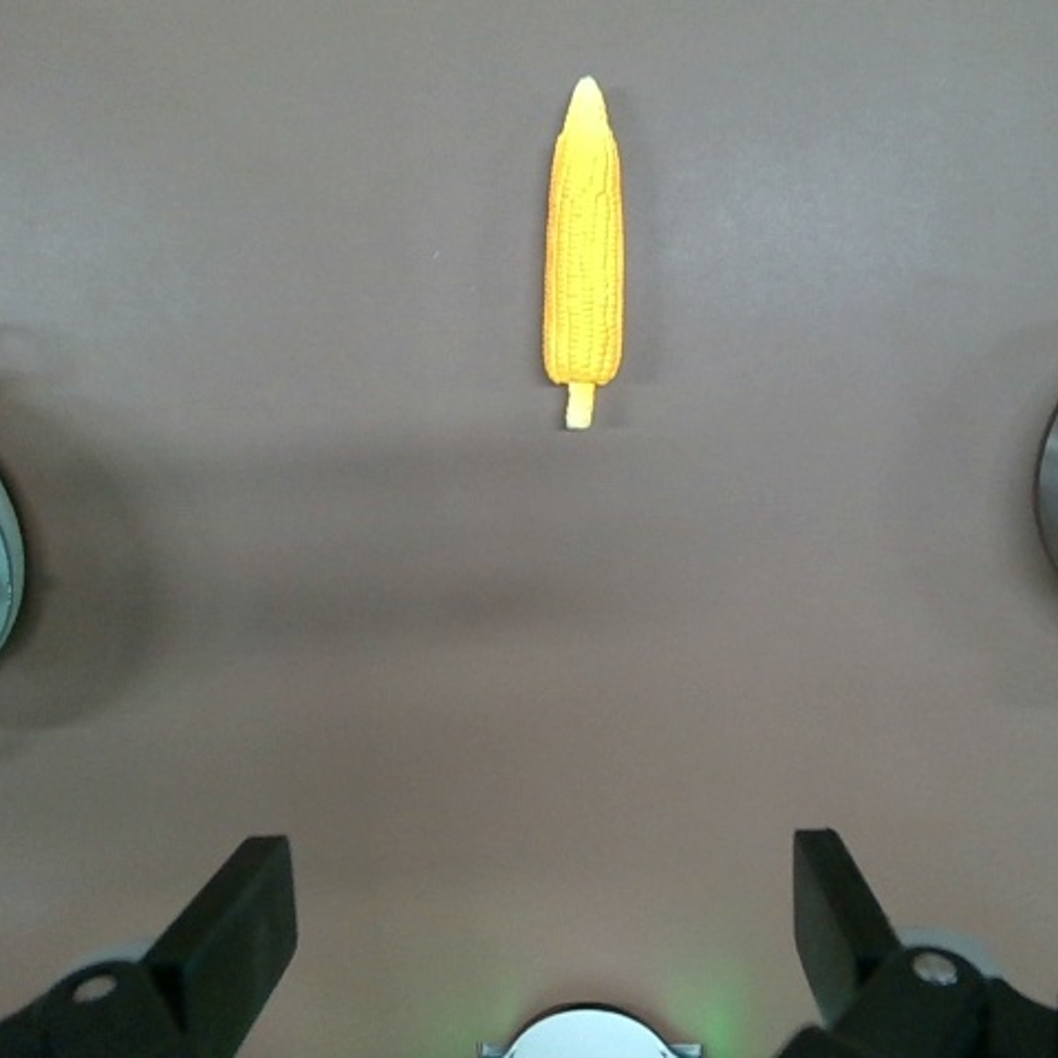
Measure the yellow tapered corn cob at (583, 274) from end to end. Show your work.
True size ≈ 20.8 cm
Edge pixels: (583, 80), (583, 428)
Size in the image = 428 − 80 = 348 px
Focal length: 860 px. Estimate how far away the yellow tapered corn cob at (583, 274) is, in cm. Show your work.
Distance from the camera = focal length × true size / size in the image = 860 × 20.8 / 348 = 51.4 cm
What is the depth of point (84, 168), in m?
0.547
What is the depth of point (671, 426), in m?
0.574
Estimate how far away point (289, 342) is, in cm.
57.0
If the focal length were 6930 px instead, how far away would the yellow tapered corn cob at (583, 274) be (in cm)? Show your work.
Distance from the camera = focal length × true size / size in the image = 6930 × 20.8 / 348 = 414.2 cm
